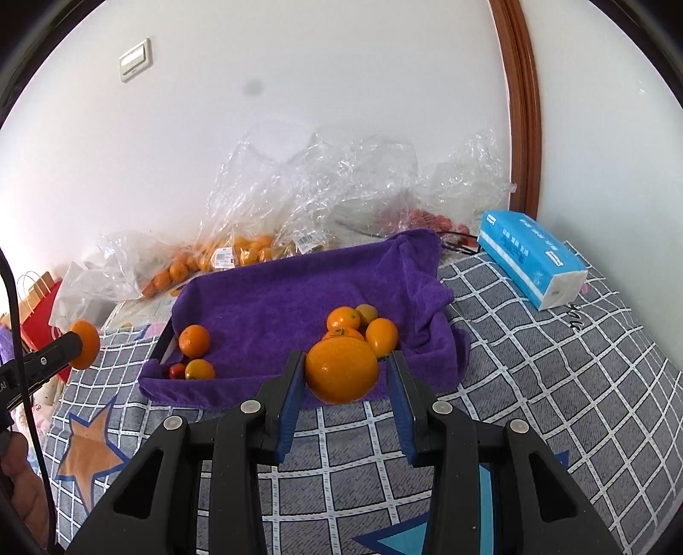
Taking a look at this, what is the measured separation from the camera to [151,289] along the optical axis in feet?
1.343

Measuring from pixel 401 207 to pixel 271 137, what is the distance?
27.5 cm

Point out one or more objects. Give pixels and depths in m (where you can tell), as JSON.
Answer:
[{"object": "red paper bag", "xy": [41, 308]}, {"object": "tray", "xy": [278, 290], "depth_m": 0.363}, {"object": "small red fruit", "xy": [176, 370], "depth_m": 0.235}, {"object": "smoother orange fruit", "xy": [342, 369], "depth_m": 0.104}, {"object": "blue tissue pack", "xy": [529, 265], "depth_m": 0.251}, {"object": "mandarin", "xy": [194, 340], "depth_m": 0.265}]

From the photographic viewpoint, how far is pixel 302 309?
1.058ft

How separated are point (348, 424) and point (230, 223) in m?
0.383

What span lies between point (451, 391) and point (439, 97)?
1.660ft

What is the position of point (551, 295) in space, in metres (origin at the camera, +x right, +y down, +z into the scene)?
(0.231, 0.005, 0.231)

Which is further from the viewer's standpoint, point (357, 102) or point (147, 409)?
point (357, 102)

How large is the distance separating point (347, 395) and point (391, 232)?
33.0 cm

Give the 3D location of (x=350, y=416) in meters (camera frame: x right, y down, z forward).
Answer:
(0.003, 0.107, 0.207)

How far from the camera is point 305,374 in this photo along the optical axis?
0.357ft

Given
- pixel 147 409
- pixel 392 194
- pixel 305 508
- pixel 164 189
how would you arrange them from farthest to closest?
1. pixel 164 189
2. pixel 392 194
3. pixel 147 409
4. pixel 305 508

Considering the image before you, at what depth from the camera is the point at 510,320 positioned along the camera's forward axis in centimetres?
24.0

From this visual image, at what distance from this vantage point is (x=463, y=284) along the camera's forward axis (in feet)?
1.027

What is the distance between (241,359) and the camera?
0.267m

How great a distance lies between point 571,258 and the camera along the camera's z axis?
23.2 cm

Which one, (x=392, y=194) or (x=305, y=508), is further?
(x=392, y=194)

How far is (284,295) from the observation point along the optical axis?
0.352 metres
